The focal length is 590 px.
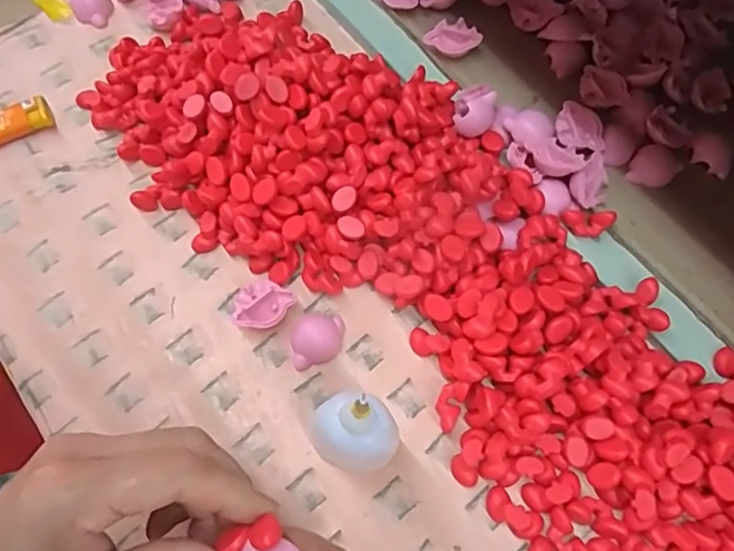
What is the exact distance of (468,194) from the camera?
366mm

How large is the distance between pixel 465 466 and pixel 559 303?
0.106m

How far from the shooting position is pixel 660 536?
1.010 feet

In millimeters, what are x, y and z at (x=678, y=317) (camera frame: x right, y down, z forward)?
(185, 25, 357)

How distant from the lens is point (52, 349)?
34.5 cm

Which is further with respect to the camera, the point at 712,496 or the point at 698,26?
the point at 698,26

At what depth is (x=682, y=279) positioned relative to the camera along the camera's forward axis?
36.6cm

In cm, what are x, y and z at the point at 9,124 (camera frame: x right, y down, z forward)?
(-23.9, -10.1, 39.4)

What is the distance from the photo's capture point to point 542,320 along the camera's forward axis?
339 millimetres

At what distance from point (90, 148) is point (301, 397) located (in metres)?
0.223

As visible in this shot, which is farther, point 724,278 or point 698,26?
point 698,26

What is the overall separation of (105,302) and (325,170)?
156 mm

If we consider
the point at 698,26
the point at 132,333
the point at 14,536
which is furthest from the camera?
the point at 698,26

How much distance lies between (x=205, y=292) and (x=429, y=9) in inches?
10.23

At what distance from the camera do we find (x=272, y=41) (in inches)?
15.01

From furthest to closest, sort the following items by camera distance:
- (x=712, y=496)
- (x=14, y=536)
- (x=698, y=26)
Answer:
(x=698, y=26) > (x=712, y=496) > (x=14, y=536)

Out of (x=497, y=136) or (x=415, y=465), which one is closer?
(x=415, y=465)

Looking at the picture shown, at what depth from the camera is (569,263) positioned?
357mm

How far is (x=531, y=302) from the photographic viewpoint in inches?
13.43

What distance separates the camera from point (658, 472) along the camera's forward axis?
0.311m

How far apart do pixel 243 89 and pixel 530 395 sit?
240 mm

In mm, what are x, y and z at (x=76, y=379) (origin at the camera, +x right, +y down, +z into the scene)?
(-168, 60, 340)

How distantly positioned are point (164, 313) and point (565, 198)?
0.846ft
